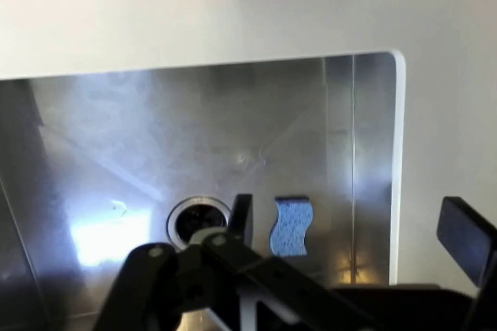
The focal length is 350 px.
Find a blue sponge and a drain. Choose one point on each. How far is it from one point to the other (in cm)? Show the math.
Blue sponge: pixel (295, 211), depth ~ 62.1 cm
Drain: pixel (200, 212), depth ~ 61.2 cm
Offset across the image ~ 16.7 cm
Depth offset = 62.1 - 61.2 = 0.9 cm
Total distance = sqrt(offset across the image**2 + depth offset**2) = sqrt(16.7**2 + 0.9**2) = 16.7 cm
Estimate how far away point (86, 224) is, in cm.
57.9
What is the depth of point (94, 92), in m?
0.52
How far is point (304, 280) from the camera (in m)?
0.09
